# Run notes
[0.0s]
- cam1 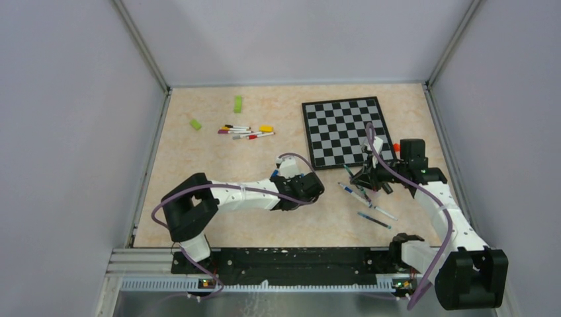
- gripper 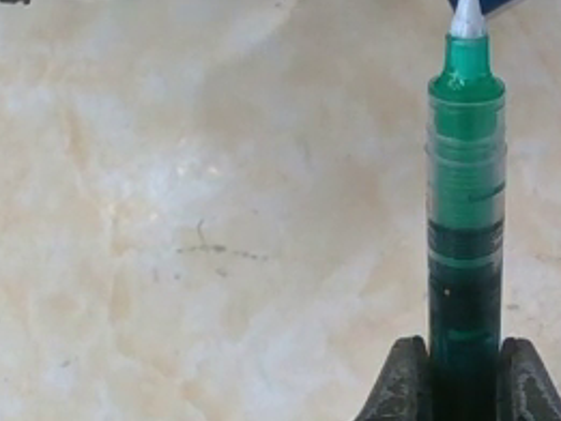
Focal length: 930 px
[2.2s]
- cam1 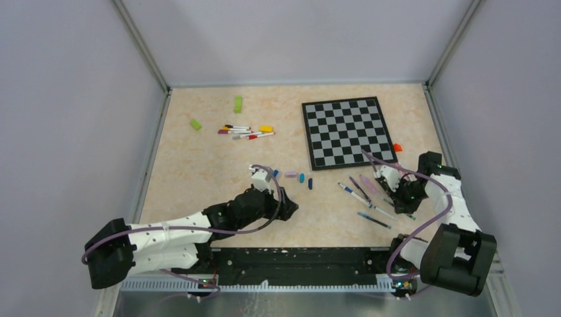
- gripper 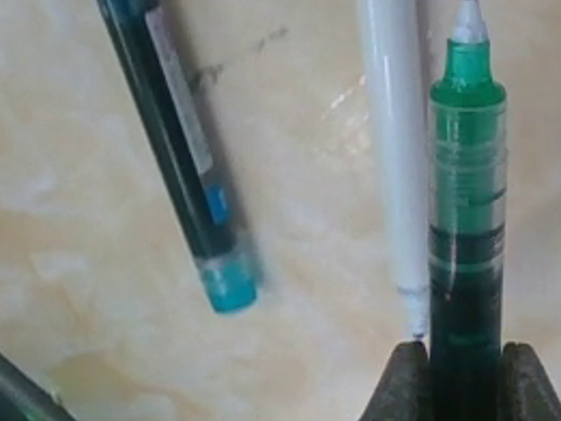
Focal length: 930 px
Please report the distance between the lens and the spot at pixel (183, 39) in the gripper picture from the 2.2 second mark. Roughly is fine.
17 centimeters
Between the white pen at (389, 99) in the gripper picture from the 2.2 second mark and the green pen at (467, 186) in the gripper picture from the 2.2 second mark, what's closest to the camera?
the green pen
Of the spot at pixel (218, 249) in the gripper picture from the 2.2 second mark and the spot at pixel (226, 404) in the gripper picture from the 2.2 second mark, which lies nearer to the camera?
the spot at pixel (218, 249) in the gripper picture from the 2.2 second mark
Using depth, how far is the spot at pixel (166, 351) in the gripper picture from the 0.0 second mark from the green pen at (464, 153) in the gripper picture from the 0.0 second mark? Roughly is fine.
22 centimeters
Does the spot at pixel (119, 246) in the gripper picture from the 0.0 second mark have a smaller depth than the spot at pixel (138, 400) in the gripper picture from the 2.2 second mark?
no
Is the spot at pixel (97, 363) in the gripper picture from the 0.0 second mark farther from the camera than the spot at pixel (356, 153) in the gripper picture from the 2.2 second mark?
yes
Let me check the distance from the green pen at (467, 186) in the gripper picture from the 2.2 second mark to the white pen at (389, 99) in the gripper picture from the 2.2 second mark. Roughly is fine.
6 centimeters
